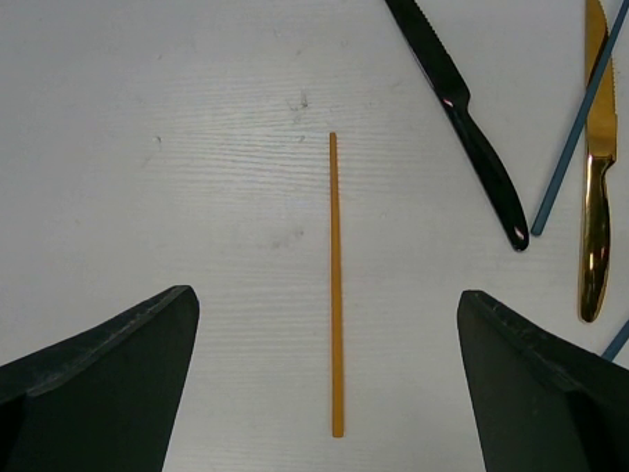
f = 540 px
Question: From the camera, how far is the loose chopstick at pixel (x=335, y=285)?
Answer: 33.7 cm

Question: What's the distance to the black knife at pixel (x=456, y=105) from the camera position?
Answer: 33.6 cm

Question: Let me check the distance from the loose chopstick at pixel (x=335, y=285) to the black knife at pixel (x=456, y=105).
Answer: 13.6 cm

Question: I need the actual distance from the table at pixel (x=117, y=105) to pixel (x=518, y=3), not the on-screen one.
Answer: 26.8 cm

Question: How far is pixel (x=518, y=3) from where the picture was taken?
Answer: 34.2 cm

